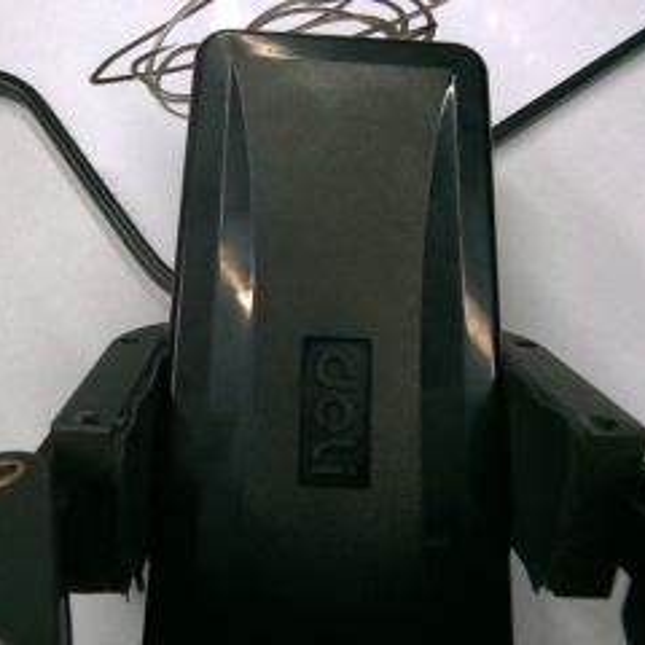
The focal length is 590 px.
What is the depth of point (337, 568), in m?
0.068
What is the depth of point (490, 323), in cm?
7.6
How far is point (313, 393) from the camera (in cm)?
7.3
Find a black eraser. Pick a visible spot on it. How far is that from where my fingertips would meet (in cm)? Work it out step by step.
Where the fingertips would meet: at (305, 356), depth ≈ 11.2 cm
Black eraser: at (331, 334), depth ≈ 7.5 cm
Forward = object depth - fingertip depth = 7.5 - 11.2 = -3.7 cm
Right of the fingertips ≈ 0.0 cm
Down from the fingertips ≈ -0.5 cm
Distance = √(forward² + right² + down²) = √((-3.7)² + 0.0² + (-0.5)²) = 3.7 cm
